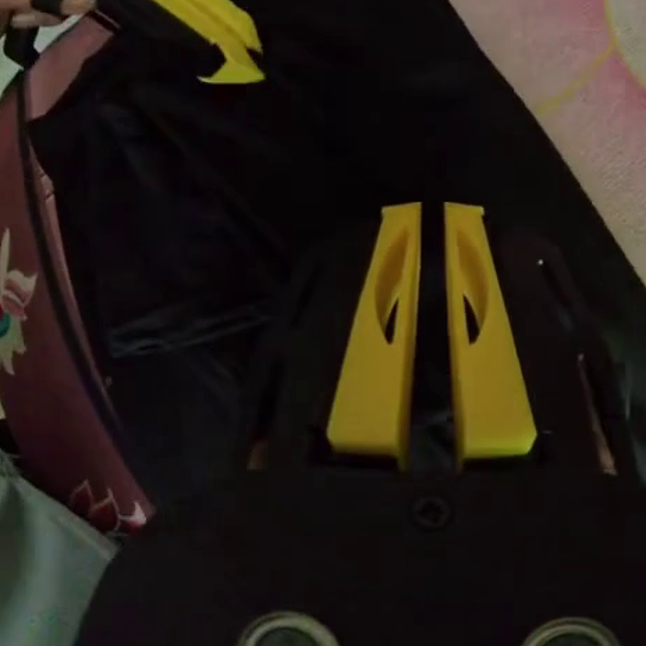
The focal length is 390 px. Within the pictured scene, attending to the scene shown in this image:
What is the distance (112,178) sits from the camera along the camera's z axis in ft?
0.809

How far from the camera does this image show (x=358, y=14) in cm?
19.0

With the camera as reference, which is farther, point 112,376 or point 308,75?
point 112,376

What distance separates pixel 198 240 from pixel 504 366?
197 mm

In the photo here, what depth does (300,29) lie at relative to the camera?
0.664 ft

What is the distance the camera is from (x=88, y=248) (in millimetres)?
260

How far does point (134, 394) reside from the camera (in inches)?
10.19

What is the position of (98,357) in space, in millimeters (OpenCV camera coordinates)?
(-162, 32, 269)

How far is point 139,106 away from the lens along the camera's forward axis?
236 mm

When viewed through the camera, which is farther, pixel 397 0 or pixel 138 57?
pixel 138 57

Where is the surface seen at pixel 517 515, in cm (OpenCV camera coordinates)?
(2.5, 2.9, 4.9)

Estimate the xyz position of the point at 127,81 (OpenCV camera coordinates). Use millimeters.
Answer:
(-159, -164, 244)

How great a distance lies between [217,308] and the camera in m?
0.225

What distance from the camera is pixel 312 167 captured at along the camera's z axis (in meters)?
0.206

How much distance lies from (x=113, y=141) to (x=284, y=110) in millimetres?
134

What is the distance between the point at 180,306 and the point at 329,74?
164 mm

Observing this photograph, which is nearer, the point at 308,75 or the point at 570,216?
the point at 570,216

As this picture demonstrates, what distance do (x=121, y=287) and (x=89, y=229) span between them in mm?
55

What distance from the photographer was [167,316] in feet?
0.775

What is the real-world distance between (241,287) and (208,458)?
110 millimetres

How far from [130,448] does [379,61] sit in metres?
0.305
